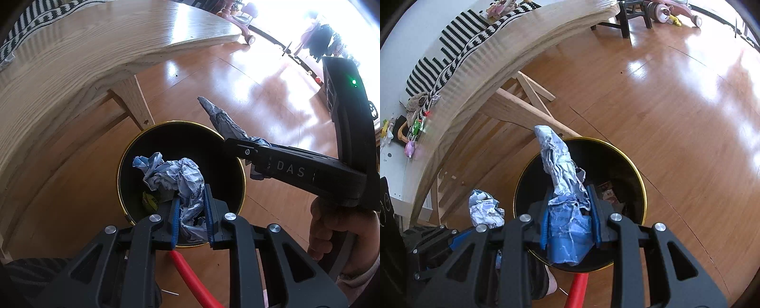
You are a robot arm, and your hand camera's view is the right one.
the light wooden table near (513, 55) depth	12.0 centimetres
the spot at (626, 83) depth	64.3 centimetres
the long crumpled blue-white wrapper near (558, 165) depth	11.9 centimetres
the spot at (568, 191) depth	10.9 centimetres
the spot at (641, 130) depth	54.2 centimetres
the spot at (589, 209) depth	9.7 centimetres
